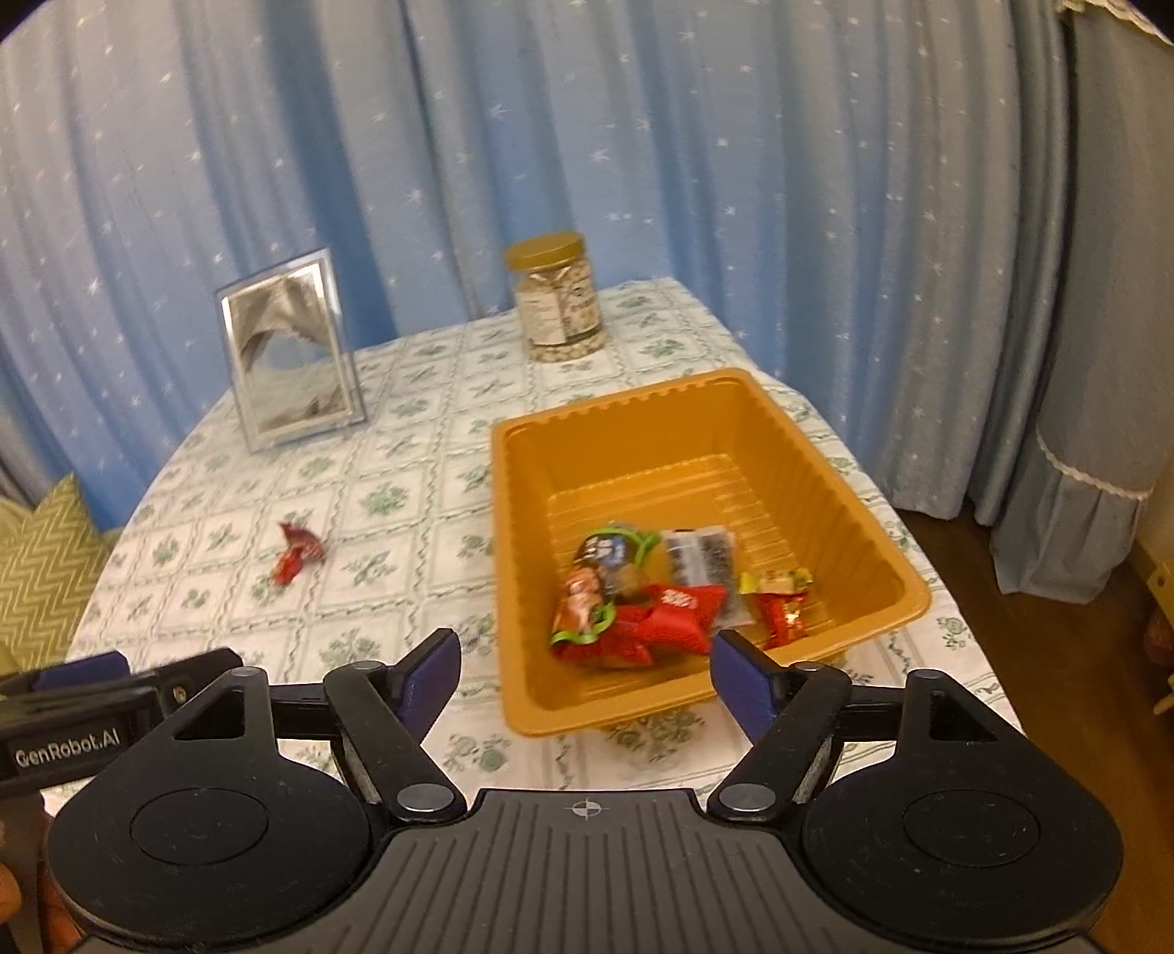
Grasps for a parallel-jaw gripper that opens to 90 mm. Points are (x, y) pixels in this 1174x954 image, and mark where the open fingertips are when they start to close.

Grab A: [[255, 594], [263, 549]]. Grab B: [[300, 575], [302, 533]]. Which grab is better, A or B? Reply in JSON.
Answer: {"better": "B", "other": "misses"}

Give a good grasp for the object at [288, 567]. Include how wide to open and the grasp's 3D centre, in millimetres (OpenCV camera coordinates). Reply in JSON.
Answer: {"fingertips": [[280, 548], [338, 549]], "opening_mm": 71, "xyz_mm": [-240, 36, 435]}

